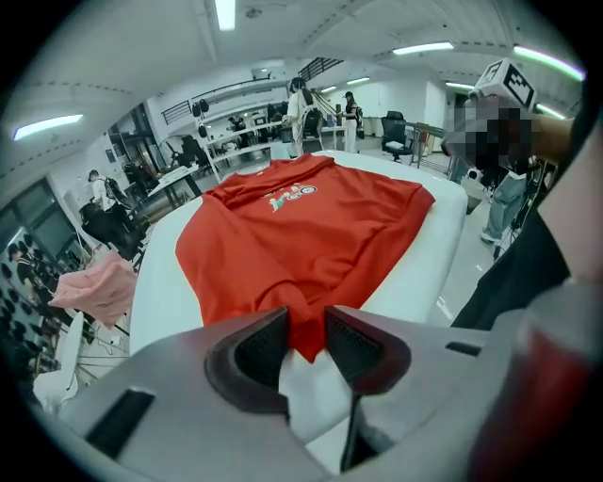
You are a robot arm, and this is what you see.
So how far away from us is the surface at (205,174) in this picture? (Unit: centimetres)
323 centimetres.
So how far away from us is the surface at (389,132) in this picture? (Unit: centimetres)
212 centimetres.
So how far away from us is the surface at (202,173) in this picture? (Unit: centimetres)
315 centimetres.
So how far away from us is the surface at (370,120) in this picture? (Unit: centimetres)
420 centimetres.
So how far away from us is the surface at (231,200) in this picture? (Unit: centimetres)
30 centimetres.
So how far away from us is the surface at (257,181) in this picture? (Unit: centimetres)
40 centimetres.
